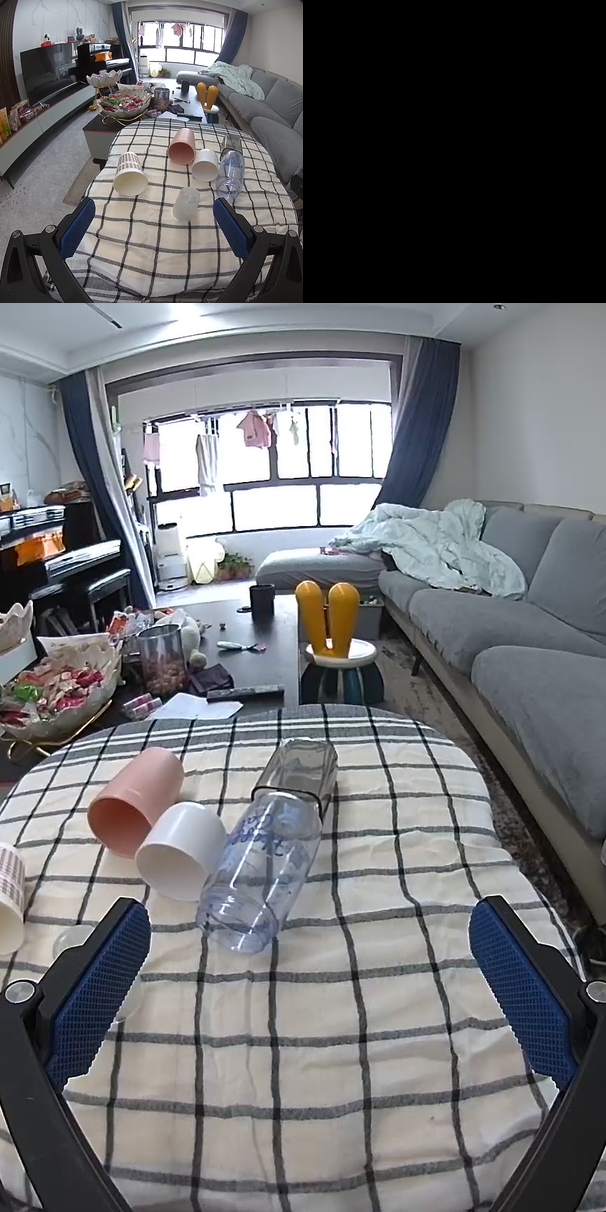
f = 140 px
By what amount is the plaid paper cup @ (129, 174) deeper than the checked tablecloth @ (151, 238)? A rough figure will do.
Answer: 5 cm
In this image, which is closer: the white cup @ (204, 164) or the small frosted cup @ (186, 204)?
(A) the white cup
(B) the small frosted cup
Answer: B
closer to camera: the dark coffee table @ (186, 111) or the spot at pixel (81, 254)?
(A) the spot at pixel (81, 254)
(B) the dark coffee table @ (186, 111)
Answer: A
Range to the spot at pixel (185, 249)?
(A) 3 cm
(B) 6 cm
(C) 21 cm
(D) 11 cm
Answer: C
